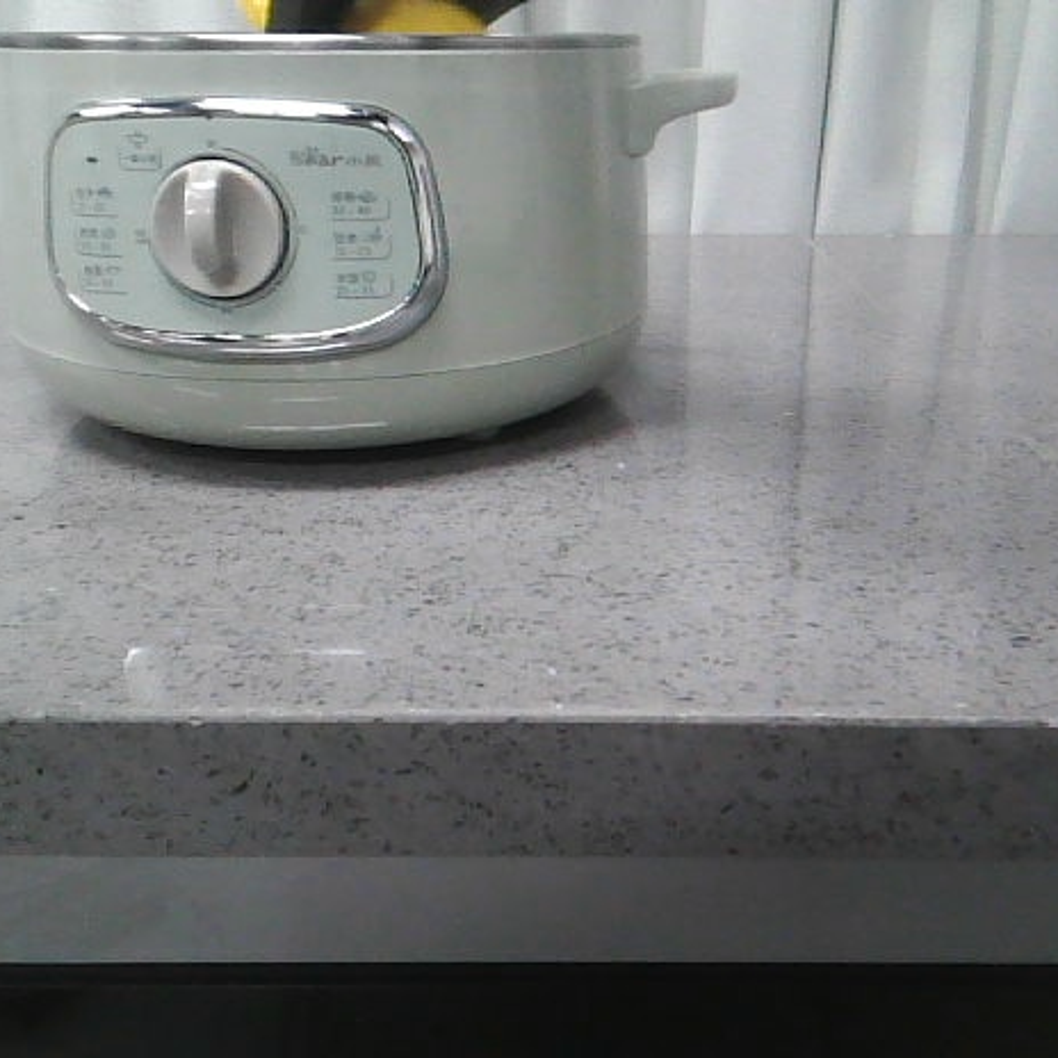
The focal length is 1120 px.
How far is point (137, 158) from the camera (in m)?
0.326
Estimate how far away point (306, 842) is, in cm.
26.2
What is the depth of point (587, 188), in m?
0.379
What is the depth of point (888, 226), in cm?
83.8
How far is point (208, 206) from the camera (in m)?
0.313
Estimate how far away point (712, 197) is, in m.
0.822
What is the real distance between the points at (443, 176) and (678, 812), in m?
0.202
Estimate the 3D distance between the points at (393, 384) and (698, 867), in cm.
17.4
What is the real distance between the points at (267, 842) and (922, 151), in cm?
74.5
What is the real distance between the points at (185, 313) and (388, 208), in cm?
6.9
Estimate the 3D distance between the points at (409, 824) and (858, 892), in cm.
12.1
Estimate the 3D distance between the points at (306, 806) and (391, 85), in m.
0.207
